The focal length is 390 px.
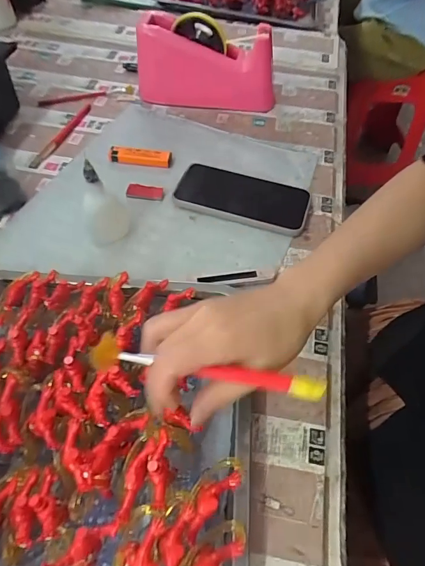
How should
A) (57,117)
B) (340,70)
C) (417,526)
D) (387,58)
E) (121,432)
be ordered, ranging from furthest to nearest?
(387,58) → (340,70) → (57,117) → (417,526) → (121,432)

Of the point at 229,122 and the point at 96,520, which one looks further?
the point at 229,122

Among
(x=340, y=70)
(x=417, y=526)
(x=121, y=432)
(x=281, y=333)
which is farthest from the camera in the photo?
(x=340, y=70)

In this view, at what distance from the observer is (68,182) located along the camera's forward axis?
49.8cm

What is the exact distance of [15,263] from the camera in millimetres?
451

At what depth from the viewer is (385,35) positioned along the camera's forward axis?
108.7 cm

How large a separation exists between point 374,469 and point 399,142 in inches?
70.99

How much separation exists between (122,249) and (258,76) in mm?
337

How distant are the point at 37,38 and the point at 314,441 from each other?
0.844m

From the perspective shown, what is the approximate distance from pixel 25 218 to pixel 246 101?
0.359 metres

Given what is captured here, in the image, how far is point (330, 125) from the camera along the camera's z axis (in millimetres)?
587

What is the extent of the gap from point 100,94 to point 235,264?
0.401 m

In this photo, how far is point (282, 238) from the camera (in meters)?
0.453

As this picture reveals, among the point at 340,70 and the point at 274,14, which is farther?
the point at 274,14

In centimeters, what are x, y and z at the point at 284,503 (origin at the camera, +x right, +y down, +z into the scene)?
(5.5, 16.7, 30.1)

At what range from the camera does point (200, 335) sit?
0.241 metres

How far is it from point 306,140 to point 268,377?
42.9cm

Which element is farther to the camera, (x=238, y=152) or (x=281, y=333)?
(x=238, y=152)

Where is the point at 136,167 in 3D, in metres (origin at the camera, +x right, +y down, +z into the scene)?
(-0.101, -0.154, 0.523)

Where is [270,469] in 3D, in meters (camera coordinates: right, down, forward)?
(0.046, 0.148, 0.315)

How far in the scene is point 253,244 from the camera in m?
0.447

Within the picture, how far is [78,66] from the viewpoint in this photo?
68.8cm

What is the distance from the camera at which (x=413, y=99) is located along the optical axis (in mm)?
1290
